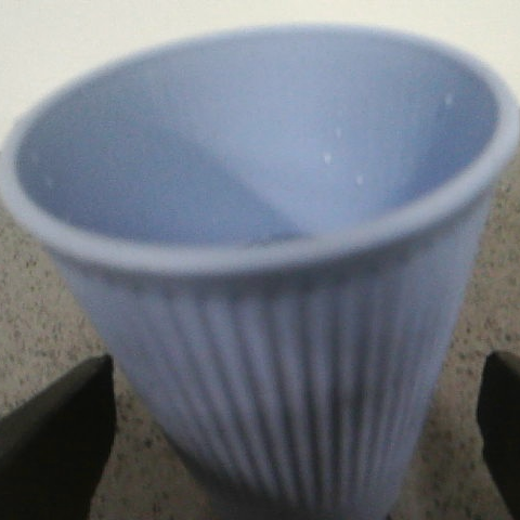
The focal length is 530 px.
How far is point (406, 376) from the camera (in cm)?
8.2
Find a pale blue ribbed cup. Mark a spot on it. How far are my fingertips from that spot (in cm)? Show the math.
Where the fingertips would meet: at (306, 392), depth ≈ 11.7 cm
Pale blue ribbed cup: at (257, 203), depth ≈ 12.7 cm
Ahead = object depth - fingertip depth = 12.7 - 11.7 = 1.0 cm
Right of the fingertips ≈ -1.2 cm
Down from the fingertips ≈ -4.3 cm
Straight-line distance = √(ahead² + right² + down²) = √(1.0² + (-1.2)² + (-4.3)²) = 4.6 cm
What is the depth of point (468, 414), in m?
0.163
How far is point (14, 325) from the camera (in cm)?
20.9
